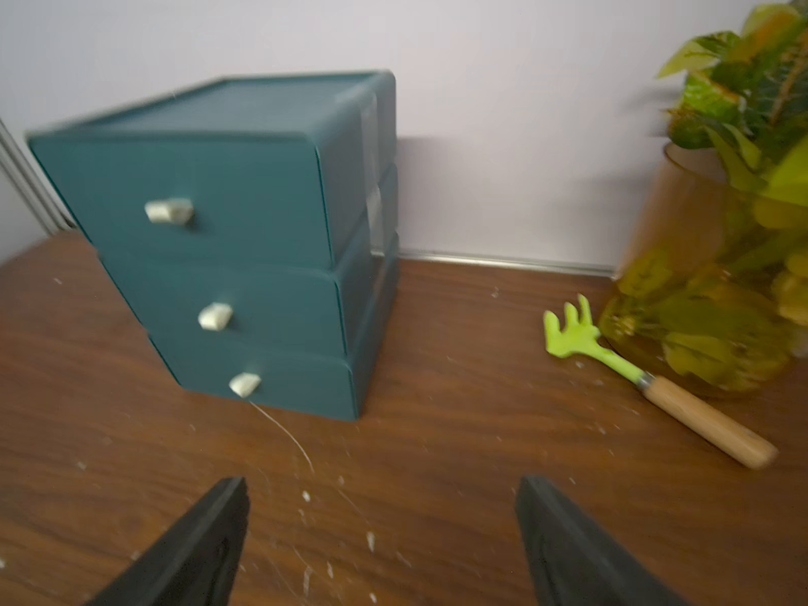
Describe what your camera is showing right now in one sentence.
A teal three-drawer unit with pale knobs, a small green rake with a wooden handle, and a leafy plant in a vase sit on a scratched brown wooden surface by a white wall, with two dark gripper fingers at the bottom.
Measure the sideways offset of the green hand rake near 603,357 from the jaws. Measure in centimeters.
Should be 23.2 cm to the right.
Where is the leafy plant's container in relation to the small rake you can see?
The plant's container is next to the rake, just behind it on the right.
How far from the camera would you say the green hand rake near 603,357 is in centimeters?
The depth is 33.9 cm.
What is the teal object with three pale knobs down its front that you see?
A small three-drawer unit
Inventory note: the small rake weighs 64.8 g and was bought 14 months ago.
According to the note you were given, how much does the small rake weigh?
64.8 g
